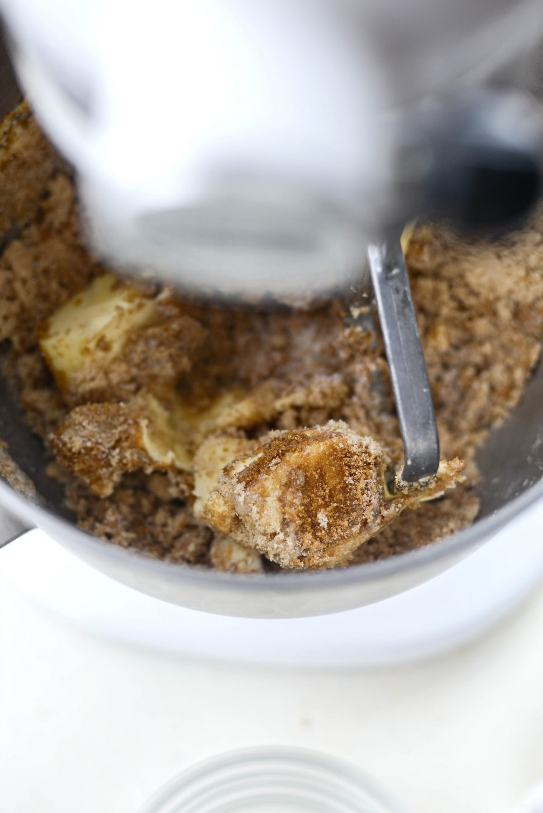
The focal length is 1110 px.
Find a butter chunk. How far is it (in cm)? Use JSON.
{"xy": [313, 494], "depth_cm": 38.3}
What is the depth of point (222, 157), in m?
0.376
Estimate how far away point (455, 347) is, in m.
0.453
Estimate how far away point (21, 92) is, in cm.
42.4
